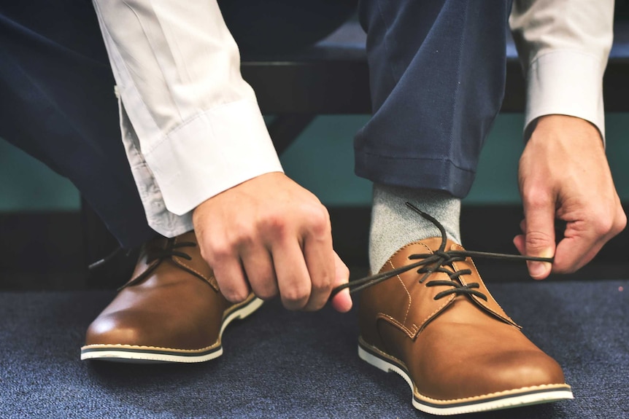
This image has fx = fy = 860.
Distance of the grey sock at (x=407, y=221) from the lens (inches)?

37.7 inches.

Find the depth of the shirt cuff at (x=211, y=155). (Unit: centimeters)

78.2 centimeters.

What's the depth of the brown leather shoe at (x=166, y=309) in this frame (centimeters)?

95.1 centimeters.

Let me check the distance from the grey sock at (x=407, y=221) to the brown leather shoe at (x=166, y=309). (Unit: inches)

11.3 inches.

